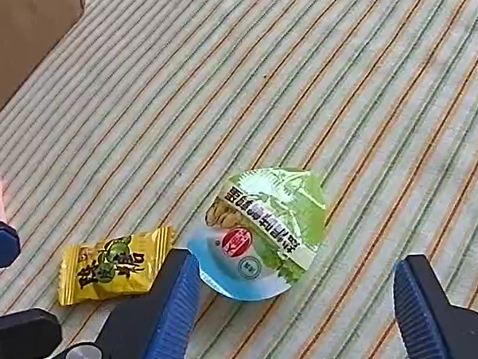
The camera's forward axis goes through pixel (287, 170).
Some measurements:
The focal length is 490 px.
[request] Estimate where the jelly cup is relative to the camera in 3D, returning x, y, z in millimeters with axes x right, y down, z forward.
[reply] (-8, 28, 150)
[request] Give the 3D coordinates of the yellow candy packet relative to the camera origin, in millimeters, with the axis convention x right, y down, z forward.
[reply] (-65, 46, 166)
